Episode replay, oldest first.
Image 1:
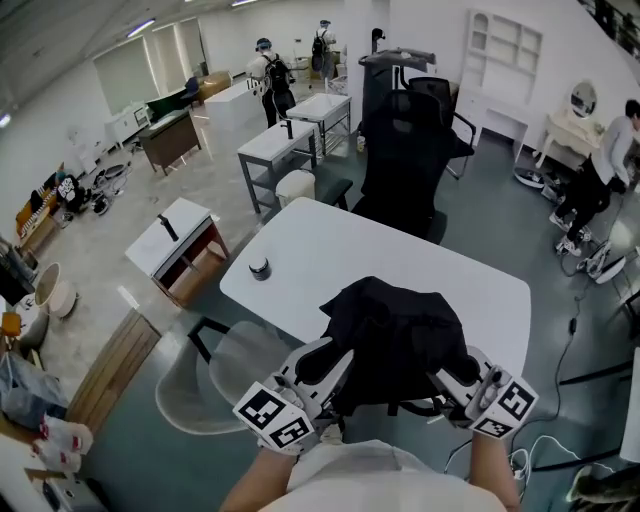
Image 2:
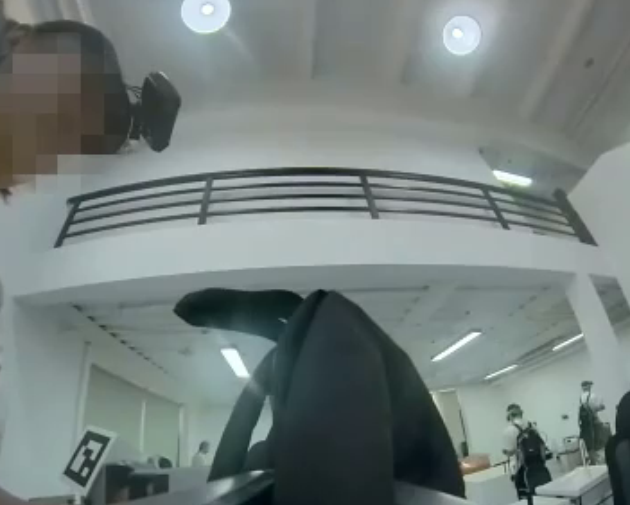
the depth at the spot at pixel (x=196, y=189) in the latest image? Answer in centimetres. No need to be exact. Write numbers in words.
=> Two hundred fifty-two centimetres.
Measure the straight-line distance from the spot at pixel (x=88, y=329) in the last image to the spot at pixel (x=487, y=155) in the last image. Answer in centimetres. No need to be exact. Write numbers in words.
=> Six hundred sixty-five centimetres.
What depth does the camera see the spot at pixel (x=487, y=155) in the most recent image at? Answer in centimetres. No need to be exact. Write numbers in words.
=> Four hundred seventy-five centimetres.
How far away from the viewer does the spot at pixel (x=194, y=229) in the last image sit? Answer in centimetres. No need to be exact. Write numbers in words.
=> Two hundred centimetres.
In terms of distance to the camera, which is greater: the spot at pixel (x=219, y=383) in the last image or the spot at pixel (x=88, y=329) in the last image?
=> The spot at pixel (x=219, y=383) in the last image.
